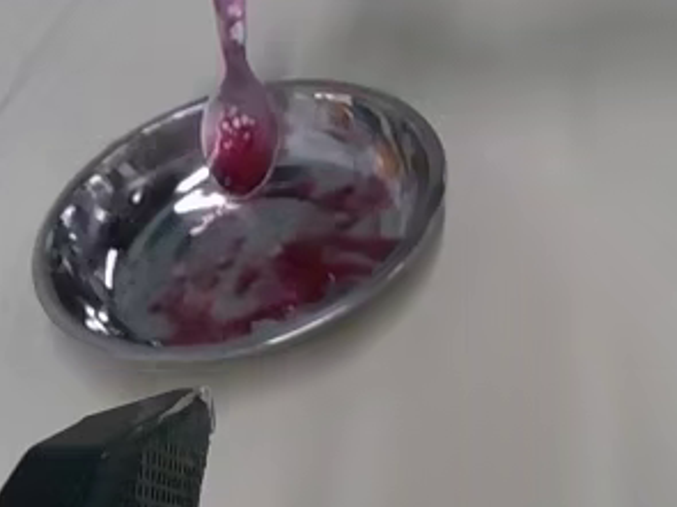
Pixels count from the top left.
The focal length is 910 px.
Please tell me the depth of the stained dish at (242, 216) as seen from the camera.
13 in

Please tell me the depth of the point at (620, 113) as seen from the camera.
13 in

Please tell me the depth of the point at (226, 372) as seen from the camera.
11 in

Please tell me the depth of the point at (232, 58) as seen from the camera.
13 in

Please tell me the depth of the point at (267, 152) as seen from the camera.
14 in

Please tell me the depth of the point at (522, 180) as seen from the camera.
13 in

